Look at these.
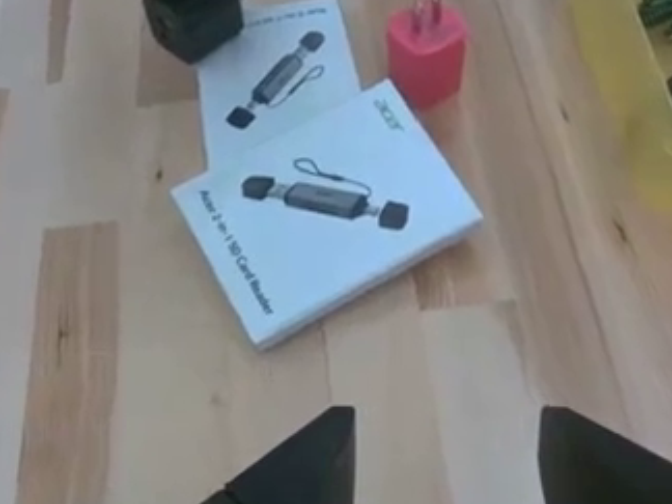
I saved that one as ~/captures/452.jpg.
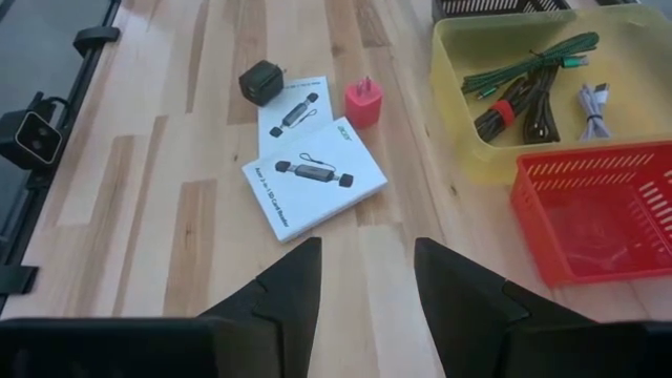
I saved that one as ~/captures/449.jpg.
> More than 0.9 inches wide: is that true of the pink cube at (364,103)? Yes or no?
Yes.
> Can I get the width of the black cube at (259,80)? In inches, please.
About 2.0 inches.
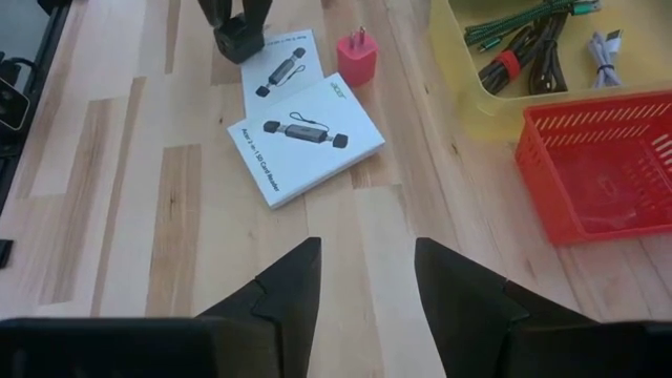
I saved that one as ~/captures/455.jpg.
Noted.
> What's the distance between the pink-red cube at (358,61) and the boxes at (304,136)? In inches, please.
About 3.8 inches.
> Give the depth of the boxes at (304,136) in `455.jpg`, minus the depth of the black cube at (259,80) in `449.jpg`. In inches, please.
-2.5 inches.
